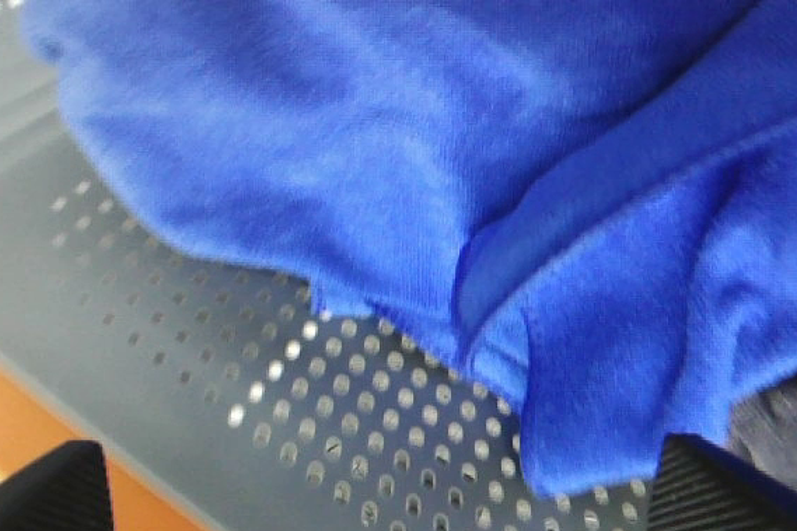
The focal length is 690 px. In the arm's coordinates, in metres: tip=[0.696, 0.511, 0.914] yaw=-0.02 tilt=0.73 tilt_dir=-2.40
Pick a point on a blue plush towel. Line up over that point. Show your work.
Blue plush towel: at (496, 181)
Spot straight below the gripper: (528, 276)
Error right in the picture ~ -0.026 m
Error up in the picture ~ -0.010 m (measured parallel to the ground, though from here the point appears above the landing spot)
Picture right, in the arm's axes = (cos(yaw), sin(yaw)) = (cos(-0.02), sin(-0.02)) = (1.000, -0.020)
Picture up, in the arm's axes = (-sin(yaw), cos(yaw)) = (0.020, 1.000)
Move = error right * picture right + error up * picture up = -0.026 * (1.000, -0.020) + (-0.010) * (0.020, 1.000) = (-0.026, -0.009) m
Goal = tip + move = (0.696, 0.511) + (-0.026, -0.009) = (0.670, 0.502) m
Distance to move = sqrt((-0.026)**2 + (-0.009)**2) = 0.028 m
Lined up to begin with (within 0.02 m)? 0.028 >= 0.02, so no
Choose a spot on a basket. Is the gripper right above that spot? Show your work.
Basket: at (398, 475)
Spot straight below the gripper: (528, 276)
Error right in the picture ~ -0.020 m
Error up in the picture ~ -0.087 m
Picture right, in the arm's axes = (cos(yaw), sin(yaw)) = (cos(-0.02), sin(-0.02)) = (1.000, -0.020)
Picture up, in the arm's axes = (-sin(yaw), cos(yaw)) = (0.020, 1.000)
Move = error right * picture right + error up * picture up = -0.020 * (1.000, -0.020) + (-0.087) * (0.020, 1.000) = (-0.022, -0.087) m
Goal = tip + move = (0.696, 0.511) + (-0.022, -0.087) = (0.674, 0.424) m
Distance to move = sqrt((-0.022)**2 + (-0.087)**2) = 0.090 m
Lined up (within 0.02 m)? 0.090 >= 0.02, so no
